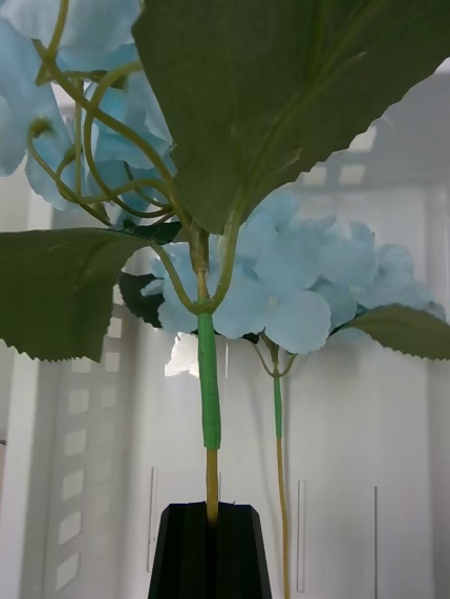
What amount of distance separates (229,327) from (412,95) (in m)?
0.152

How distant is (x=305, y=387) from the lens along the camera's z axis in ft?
0.969

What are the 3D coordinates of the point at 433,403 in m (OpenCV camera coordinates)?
(0.141, 0.071, 0.279)

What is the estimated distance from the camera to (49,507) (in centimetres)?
22.3

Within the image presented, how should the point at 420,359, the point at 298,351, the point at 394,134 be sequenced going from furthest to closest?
1. the point at 420,359
2. the point at 394,134
3. the point at 298,351

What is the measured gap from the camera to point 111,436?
0.290 metres

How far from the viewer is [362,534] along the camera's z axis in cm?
27.4

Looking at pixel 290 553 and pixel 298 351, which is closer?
pixel 298 351

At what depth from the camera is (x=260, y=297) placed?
0.696ft

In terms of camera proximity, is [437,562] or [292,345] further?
[437,562]

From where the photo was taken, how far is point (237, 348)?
0.307 metres

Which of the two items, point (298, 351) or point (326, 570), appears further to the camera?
point (326, 570)

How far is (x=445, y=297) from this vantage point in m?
0.287

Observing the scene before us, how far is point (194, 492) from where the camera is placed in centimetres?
29.4

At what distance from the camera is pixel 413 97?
0.714ft

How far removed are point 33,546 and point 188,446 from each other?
119 millimetres

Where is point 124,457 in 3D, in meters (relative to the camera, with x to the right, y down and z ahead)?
(-0.075, 0.118, 0.301)

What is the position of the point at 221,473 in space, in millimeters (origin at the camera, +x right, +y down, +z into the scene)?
(-2, 127, 293)

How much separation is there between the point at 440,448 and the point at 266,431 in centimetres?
11.5

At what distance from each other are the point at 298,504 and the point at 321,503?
16mm

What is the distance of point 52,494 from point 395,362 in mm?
235

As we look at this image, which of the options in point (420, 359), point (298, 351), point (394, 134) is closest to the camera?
point (298, 351)

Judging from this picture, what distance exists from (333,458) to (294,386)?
5.5cm
